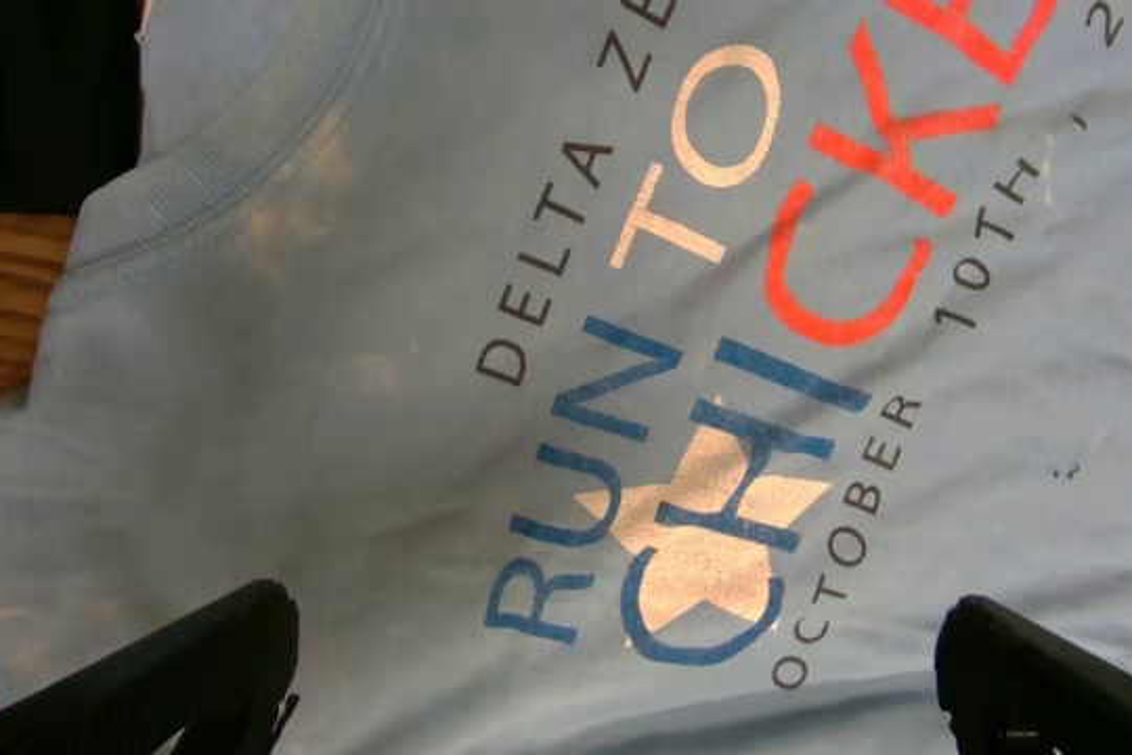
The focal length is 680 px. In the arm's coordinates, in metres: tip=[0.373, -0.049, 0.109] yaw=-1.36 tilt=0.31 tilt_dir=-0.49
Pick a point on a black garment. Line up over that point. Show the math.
Black garment: at (45, 53)
Going straight down, the gripper lands at: (540, 406)
Error right in the image ≈ -0.112 m
Error up in the image ≈ 0.090 m
Image right, in the arm's axes = (cos(yaw), sin(yaw)) = (cos(-1.36), sin(-1.36)) = (0.209, -0.978)
Image up, in the arm's axes = (-sin(yaw), cos(yaw)) = (0.978, 0.209)
Move = error right × image right + error up × image up = -0.112 × (0.209, -0.978) + 0.090 × (0.978, 0.209) = (0.065, 0.128) m
Target = tip + move = (0.373, -0.049) + (0.065, 0.128) = (0.438, 0.079) m
Distance to move = √(0.065² + 0.128²) = 0.144 m
Lined up before the move (within 0.02 m)? 0.144 ≥ 0.02, so no
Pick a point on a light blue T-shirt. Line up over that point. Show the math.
Light blue T-shirt: at (646, 334)
Going straight down, the gripper lands at: (540, 406)
Error right in the image ≈ 0.032 m
Error up in the image ≈ 0.022 m
Image right, in the arm's axes = (cos(yaw), sin(yaw)) = (cos(-1.36), sin(-1.36)) = (0.209, -0.978)
Image up, in the arm's axes = (-sin(yaw), cos(yaw)) = (0.978, 0.209)
Move = error right × image right + error up × image up = 0.032 × (0.209, -0.978) + 0.022 × (0.978, 0.209) = (0.028, -0.027) m
Target = tip + move = (0.373, -0.049) + (0.028, -0.027) = (0.401, -0.076) m
Distance to move = √(0.028² + (-0.027)²) = 0.039 m
Lined up before the move (within 0.02 m)? 0.039 ≥ 0.02, so no
